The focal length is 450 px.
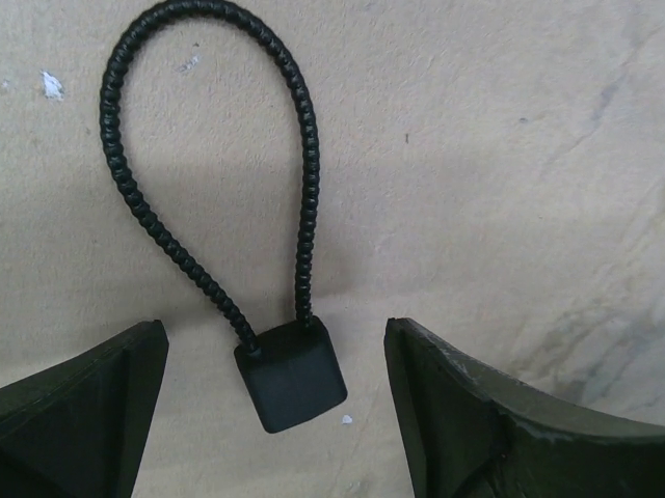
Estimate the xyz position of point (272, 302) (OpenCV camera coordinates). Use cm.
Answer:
(-2.2, 1.9, 16.0)

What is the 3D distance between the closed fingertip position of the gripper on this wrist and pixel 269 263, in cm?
2.3

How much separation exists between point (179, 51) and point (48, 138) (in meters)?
0.044

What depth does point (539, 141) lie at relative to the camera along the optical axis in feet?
0.565

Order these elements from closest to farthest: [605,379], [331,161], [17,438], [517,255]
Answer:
[17,438] < [331,161] < [517,255] < [605,379]

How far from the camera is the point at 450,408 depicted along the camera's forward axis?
0.096m

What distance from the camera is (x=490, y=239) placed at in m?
0.182

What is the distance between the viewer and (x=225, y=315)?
0.486 ft

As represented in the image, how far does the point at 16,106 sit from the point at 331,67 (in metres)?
0.089

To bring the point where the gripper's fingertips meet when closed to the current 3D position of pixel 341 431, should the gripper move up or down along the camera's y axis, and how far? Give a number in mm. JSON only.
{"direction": "down", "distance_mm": 54}

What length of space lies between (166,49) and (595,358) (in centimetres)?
23.9

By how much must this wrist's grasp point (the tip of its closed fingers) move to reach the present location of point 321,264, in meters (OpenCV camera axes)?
(0.014, -0.021, 0.014)

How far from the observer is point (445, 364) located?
0.104 meters

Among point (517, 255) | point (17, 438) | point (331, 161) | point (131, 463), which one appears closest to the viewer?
point (17, 438)

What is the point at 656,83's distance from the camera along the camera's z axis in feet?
0.590

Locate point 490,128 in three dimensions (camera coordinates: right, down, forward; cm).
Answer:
(5.6, -4.3, 16.3)

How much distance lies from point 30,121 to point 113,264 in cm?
4.7

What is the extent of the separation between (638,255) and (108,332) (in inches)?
8.98

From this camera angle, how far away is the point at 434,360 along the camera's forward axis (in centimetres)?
10.8

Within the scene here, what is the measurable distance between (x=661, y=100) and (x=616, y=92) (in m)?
0.023

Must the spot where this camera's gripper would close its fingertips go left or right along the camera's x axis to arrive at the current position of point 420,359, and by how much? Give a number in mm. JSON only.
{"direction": "right", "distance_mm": 41}

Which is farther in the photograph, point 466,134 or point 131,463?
point 466,134

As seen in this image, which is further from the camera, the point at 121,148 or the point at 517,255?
the point at 517,255

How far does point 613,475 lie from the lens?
0.049 metres

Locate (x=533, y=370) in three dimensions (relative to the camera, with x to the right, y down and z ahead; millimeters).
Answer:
(97, 59, 222)

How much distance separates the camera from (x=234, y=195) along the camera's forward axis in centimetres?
14.1

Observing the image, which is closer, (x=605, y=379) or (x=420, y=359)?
(x=420, y=359)
